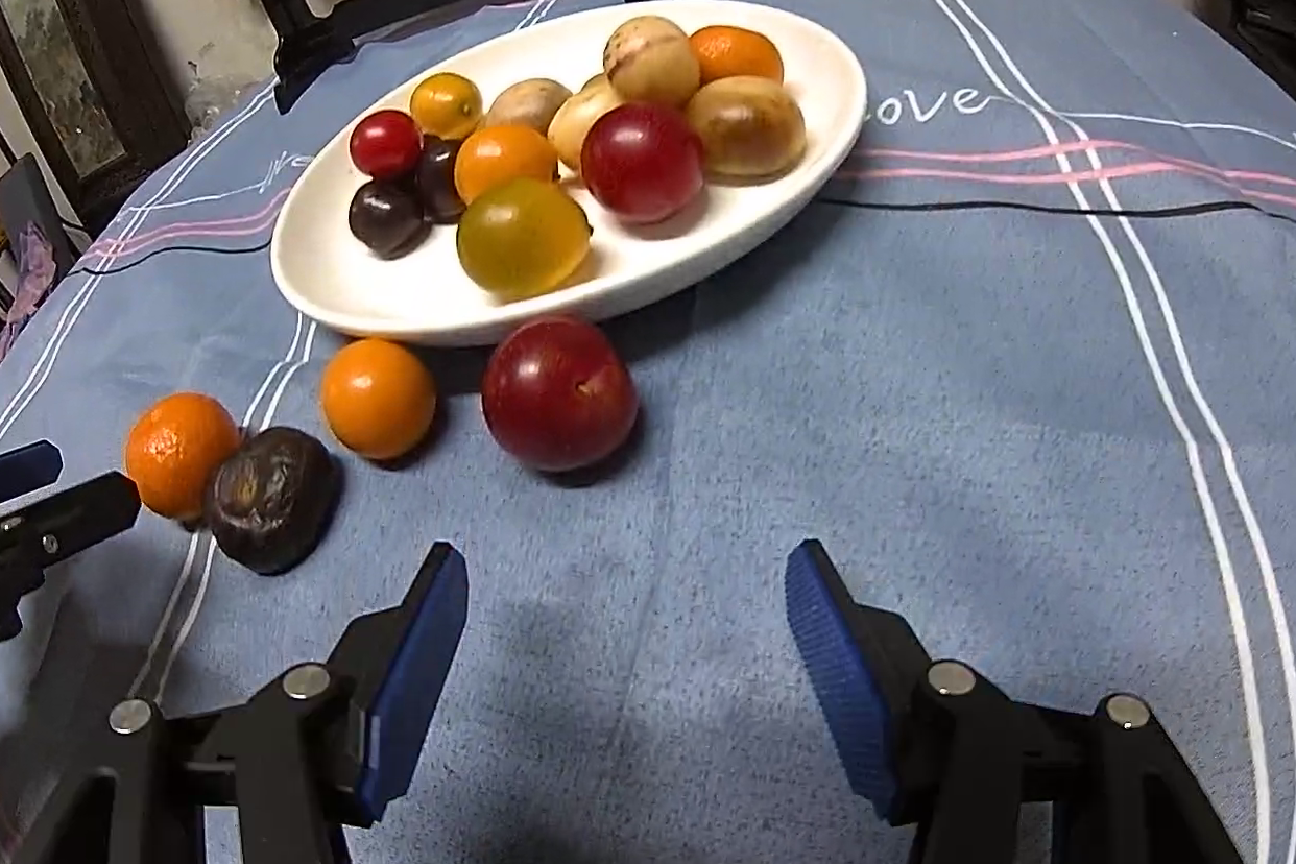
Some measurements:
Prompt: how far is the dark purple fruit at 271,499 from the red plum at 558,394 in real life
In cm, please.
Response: Approximately 9.2 cm

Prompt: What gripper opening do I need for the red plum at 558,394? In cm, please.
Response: Approximately 3.7 cm

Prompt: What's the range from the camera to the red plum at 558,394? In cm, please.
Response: Approximately 14.9 cm

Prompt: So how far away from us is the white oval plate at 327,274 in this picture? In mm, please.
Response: Approximately 237 mm

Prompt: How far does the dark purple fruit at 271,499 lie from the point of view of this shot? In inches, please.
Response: Approximately 6.4 in

